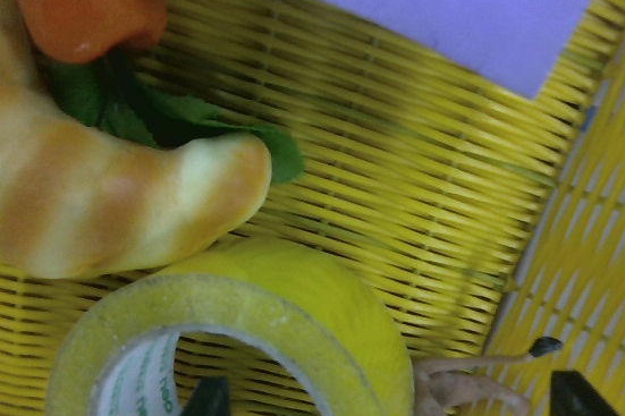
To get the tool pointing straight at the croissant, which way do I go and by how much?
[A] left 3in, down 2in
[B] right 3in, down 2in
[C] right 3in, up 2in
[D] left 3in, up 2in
D
